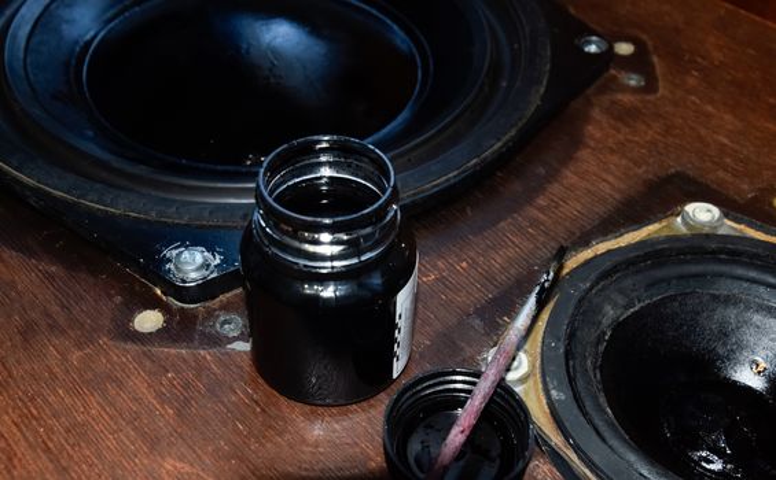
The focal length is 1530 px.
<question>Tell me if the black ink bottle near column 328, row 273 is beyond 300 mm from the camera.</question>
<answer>yep</answer>
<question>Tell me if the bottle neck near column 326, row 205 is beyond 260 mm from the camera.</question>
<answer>yep</answer>
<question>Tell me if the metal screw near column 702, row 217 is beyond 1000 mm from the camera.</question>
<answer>nope</answer>
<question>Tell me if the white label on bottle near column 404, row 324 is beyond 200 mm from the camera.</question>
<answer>yep</answer>
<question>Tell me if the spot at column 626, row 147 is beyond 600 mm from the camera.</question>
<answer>nope</answer>
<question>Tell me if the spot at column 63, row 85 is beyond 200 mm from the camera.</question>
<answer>yep</answer>
